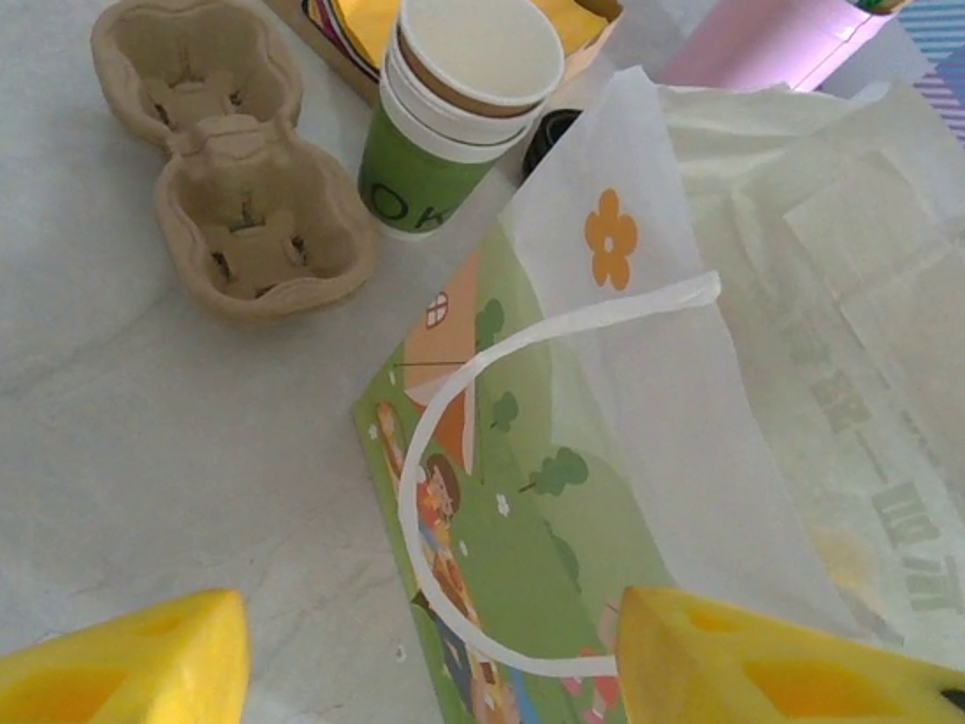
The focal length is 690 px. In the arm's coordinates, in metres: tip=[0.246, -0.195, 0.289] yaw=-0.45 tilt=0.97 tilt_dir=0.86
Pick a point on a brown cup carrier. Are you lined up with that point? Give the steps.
Brown cup carrier: pixel (269, 231)
Spot straight below the gripper: (228, 688)
Gap right in the image ≈ -0.007 m, after correcting for the viewing angle (in raw pixels, the point is right of the landing spot)
Gap up in the image ≈ 0.245 m
Image right, in the arm's axes = (cos(yaw), sin(yaw)) = (cos(-0.45), sin(-0.45)) = (0.900, -0.435)
Image up, in the arm's axes = (-sin(yaw), cos(yaw)) = (0.435, 0.900)
Move = gap right · image right + gap up · image up = -0.007 · (0.900, -0.435) + 0.245 · (0.435, 0.900) = (0.100, 0.224) m
Goal = tip + move = (0.246, -0.195) + (0.100, 0.224) = (0.346, 0.029) m
Distance to move = √(0.100² + 0.224²) = 0.245 m
Lined up (within 0.02 m)? 0.245 ≥ 0.02, so no
